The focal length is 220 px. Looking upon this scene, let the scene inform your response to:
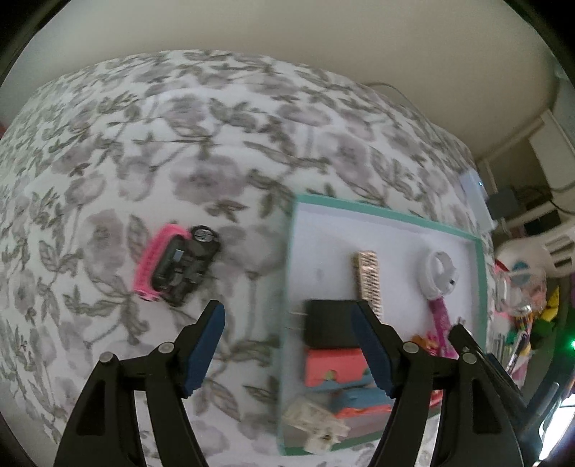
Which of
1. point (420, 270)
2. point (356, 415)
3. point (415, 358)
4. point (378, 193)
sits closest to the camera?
point (415, 358)

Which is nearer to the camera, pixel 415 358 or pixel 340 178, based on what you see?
pixel 415 358

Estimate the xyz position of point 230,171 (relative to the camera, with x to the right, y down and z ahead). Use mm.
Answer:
(-55, -75, 206)

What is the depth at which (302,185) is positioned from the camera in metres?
0.217

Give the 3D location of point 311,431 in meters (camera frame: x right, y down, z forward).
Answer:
(0.019, 0.142, 0.125)

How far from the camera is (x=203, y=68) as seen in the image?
0.248 metres

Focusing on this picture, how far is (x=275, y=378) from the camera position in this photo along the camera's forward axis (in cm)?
17.0

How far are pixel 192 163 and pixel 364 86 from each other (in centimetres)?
33.2

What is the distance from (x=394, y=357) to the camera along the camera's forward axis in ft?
0.216

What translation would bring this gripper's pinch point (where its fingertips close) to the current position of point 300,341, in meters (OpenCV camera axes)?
(0.012, 0.048, 0.050)

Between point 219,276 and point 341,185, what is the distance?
157 mm

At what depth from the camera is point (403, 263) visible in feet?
0.727

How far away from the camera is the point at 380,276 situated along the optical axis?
211 millimetres

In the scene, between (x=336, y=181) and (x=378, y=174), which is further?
(x=378, y=174)

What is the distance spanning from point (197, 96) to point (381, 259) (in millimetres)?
305

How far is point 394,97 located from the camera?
1.079ft

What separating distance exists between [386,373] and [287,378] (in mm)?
132

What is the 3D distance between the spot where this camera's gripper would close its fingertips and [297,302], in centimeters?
6.1

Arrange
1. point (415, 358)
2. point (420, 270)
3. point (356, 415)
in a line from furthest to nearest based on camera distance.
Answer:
point (420, 270)
point (356, 415)
point (415, 358)

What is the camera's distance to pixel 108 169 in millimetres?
181

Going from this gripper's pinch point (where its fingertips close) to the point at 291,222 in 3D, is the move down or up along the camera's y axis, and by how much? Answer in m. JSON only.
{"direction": "up", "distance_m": 0.054}

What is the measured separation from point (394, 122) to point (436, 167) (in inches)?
4.03

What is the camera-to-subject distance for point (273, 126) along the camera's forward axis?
232mm

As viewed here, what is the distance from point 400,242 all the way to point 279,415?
21.3 cm

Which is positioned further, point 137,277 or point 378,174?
point 378,174

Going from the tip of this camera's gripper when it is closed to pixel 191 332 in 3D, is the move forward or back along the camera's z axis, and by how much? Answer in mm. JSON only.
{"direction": "back", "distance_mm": 54}

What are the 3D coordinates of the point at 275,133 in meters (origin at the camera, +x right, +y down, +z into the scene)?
(-0.012, -0.131, 0.231)
